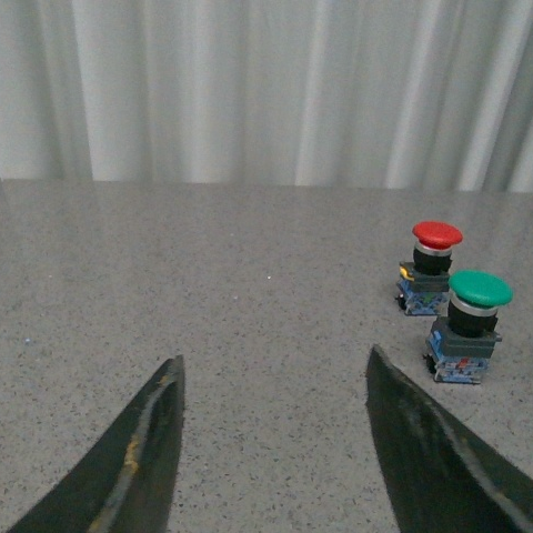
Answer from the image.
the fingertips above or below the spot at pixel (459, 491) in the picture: above
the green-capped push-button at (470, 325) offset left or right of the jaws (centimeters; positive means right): +15.0
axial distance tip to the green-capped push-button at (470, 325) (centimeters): 15.5
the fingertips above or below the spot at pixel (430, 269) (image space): below
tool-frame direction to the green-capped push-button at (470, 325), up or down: down
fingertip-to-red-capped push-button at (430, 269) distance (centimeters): 30.9
